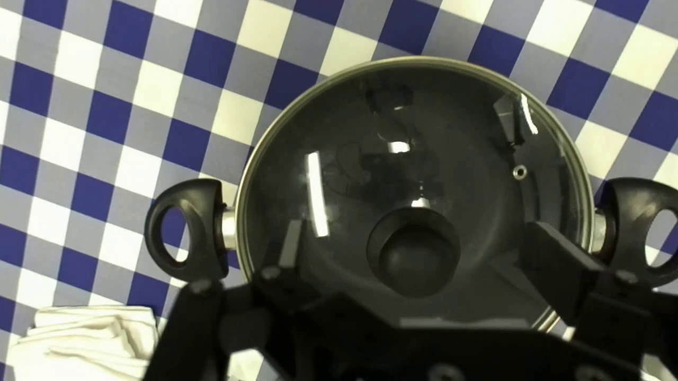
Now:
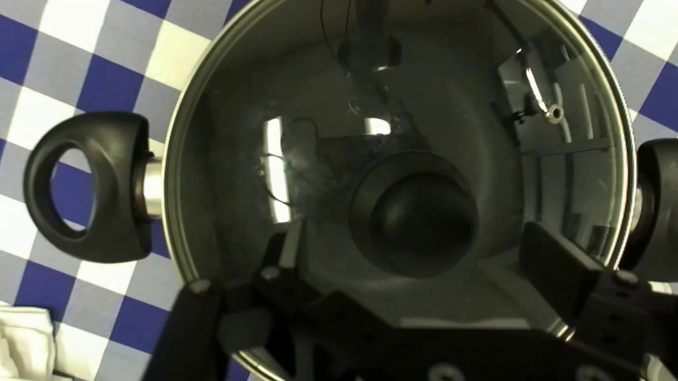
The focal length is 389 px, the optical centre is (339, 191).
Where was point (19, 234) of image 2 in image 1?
[128, 252]
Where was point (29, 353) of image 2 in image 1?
[140, 340]
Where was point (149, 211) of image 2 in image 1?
[226, 245]
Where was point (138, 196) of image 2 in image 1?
[218, 235]
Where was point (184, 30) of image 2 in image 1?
[238, 96]
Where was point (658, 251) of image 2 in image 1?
[618, 268]
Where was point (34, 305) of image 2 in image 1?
[141, 304]
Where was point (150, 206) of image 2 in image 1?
[226, 241]
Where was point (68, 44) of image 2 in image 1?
[154, 111]
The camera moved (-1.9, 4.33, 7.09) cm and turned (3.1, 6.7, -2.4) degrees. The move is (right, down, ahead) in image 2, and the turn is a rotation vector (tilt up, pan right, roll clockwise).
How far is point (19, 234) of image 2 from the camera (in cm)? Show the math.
Match in image 1: (128, 252)
Lens distortion: small
With the camera's turn undone = (128, 252) rotated by (-3.1, -6.7, 2.4) degrees = (59, 269)
Parallax in x = 59 - 19 = 40 px
Pixels from centre = 59 - 339 = -280 px
Depth = (focal length · move right - pixels from centre · move ahead) / parallax = (389 · (-1.9) - (-280) · 7.09) / 40 = (-739.1 - (-1985.2)) / 40 = 1246.1 / 40 = 31.2 cm
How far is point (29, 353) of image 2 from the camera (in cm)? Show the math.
Match in image 1: (140, 340)
Lens distortion: small
With the camera's turn undone = (140, 340) rotated by (-3.1, -6.7, 2.4) degrees = (66, 366)
Parallax in x = 66 - 29 = 37 px
Pixels from centre = 66 - 339 = -273 px
Depth = (focal length · move right - pixels from centre · move ahead) / parallax = (389 · (-1.9) - (-273) · 7.09) / 37 = (-739.1 - (-1935.57)) / 37 = 1196.47 / 37 = 32.3 cm
